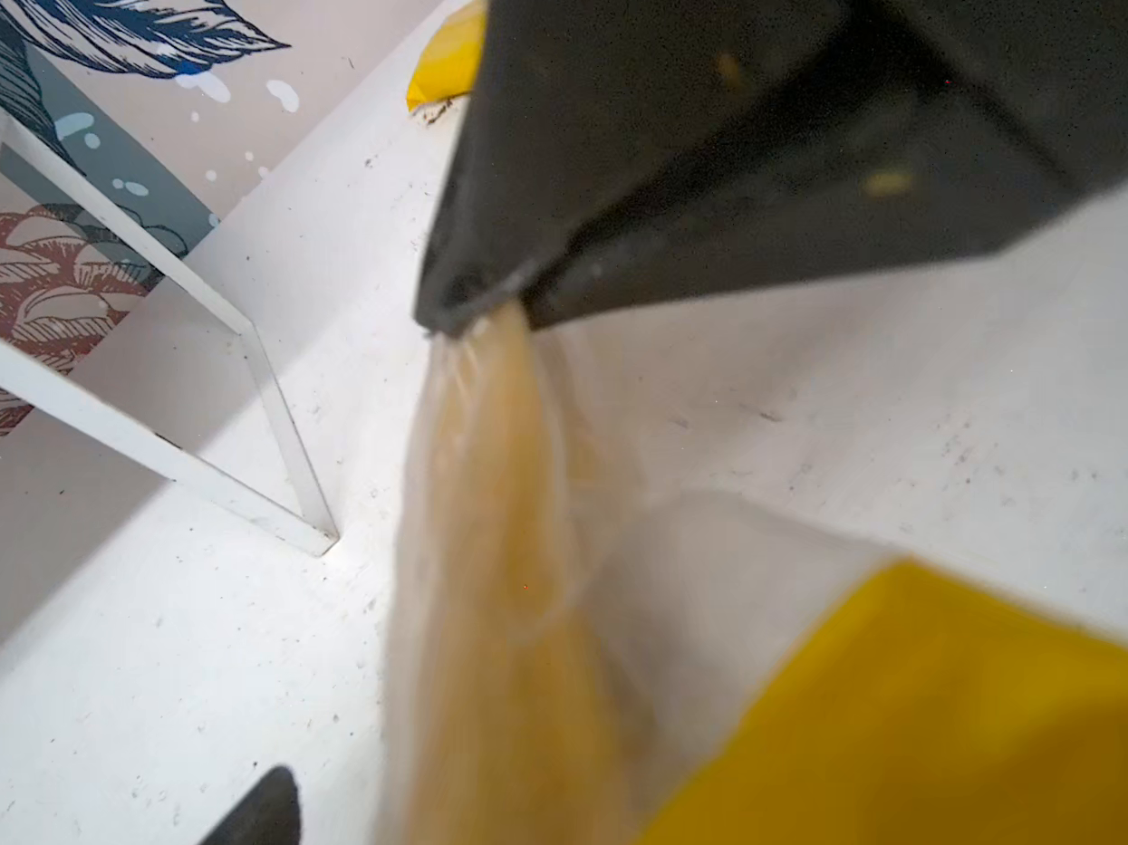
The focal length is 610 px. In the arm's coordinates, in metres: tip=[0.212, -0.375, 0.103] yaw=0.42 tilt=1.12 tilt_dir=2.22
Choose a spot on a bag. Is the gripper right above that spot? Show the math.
Bag: pixel (876, 839)
Spot straight below the gripper: (675, 835)
Error right in the image ≈ 0.049 m
Error up in the image ≈ -0.002 m
Image right, in the arm's axes = (cos(yaw), sin(yaw)) = (cos(0.42), sin(0.42)) = (0.913, 0.408)
Image up, in the arm's axes = (-sin(yaw), cos(yaw)) = (-0.408, 0.913)
Move = error right · image right + error up · image up = 0.049 · (0.913, 0.408) + (-0.002) · (-0.408, 0.913) = (0.046, 0.018) m
Goal = tip + move = (0.212, -0.375) + (0.046, 0.018) = (0.258, -0.357) m
Length of the move = √(0.046² + 0.018²) = 0.049 m
Lined up (within 0.02 m)? 0.049 ≥ 0.02, so no
